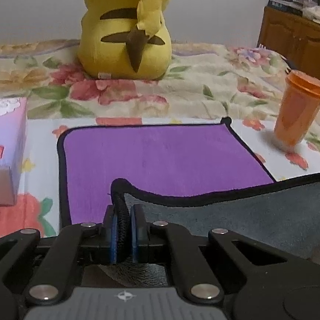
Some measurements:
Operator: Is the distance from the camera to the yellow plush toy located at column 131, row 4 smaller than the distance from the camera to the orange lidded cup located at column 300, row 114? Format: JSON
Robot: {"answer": false}
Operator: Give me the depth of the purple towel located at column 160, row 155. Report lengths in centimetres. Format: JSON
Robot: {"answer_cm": 37.7}
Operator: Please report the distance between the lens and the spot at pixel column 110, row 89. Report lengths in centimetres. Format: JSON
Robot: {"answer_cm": 56.7}
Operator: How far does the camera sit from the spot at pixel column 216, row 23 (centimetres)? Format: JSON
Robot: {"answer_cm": 167.9}
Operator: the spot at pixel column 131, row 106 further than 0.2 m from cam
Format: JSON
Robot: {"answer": true}
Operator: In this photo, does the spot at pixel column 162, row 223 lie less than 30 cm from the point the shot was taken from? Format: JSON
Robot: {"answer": true}
